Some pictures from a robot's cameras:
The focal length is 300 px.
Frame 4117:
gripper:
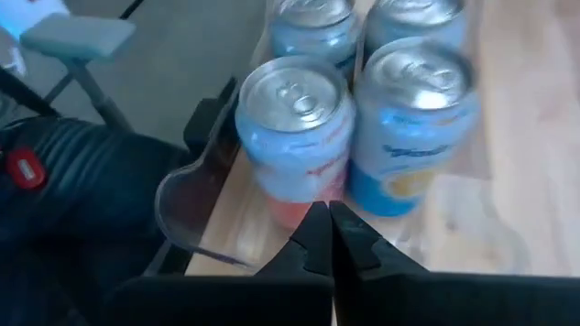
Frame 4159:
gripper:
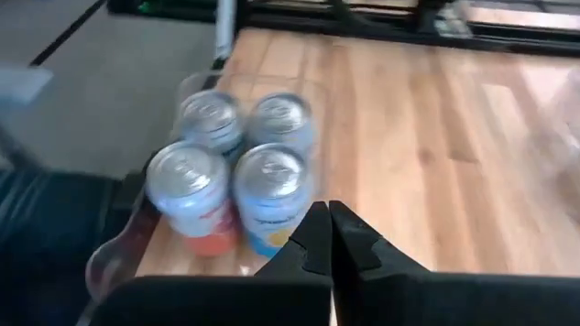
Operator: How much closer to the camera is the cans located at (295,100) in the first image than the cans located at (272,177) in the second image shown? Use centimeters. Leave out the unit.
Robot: 8.6
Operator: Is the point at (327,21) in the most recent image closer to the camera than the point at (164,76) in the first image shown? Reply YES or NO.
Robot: YES
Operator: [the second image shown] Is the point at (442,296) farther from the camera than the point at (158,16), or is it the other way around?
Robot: point at (158,16)
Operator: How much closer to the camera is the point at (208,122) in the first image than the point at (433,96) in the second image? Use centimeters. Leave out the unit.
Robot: 24.5
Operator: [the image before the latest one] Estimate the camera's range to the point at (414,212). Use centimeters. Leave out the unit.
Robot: 24.4
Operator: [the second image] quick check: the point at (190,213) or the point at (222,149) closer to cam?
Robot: point at (190,213)
